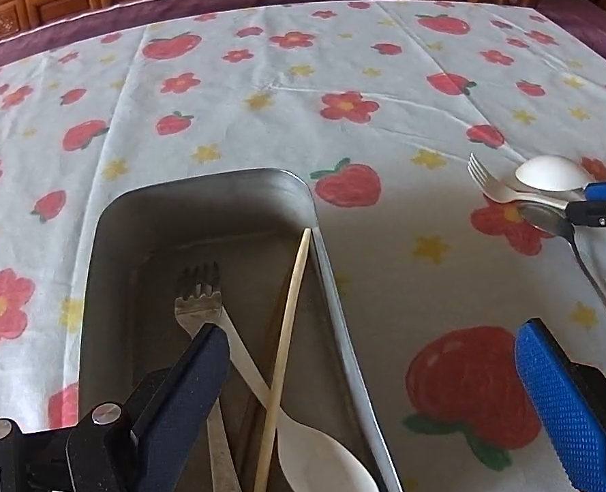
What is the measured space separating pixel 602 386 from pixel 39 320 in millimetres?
294

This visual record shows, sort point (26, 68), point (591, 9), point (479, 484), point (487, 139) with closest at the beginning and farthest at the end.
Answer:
point (479, 484), point (487, 139), point (26, 68), point (591, 9)

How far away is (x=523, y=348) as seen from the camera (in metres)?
0.10

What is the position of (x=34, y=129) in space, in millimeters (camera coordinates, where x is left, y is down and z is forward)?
(303, -118, 381)

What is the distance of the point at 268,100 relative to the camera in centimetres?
38.2

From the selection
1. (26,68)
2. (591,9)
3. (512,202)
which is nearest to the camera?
(512,202)

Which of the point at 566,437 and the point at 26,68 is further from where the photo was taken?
the point at 26,68

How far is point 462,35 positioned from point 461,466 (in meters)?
0.53

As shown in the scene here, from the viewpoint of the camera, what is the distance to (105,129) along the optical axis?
1.202 ft

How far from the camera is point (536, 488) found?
0.16m

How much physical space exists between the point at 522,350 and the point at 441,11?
24.30 inches

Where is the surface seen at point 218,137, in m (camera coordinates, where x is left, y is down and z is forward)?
(0.074, -0.090, 0.346)

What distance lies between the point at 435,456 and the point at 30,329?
25.5cm

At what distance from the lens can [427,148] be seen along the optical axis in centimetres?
32.8

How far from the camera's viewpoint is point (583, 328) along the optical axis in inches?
8.46

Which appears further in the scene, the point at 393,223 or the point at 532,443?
the point at 393,223

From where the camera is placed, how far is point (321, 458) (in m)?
0.17

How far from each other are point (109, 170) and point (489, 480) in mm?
348

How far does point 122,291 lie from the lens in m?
0.23

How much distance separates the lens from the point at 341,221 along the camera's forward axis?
0.923 feet

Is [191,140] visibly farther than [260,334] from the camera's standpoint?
Yes

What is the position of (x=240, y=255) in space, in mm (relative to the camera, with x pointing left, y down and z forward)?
(40, 6, 262)

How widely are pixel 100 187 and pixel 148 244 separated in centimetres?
10.0
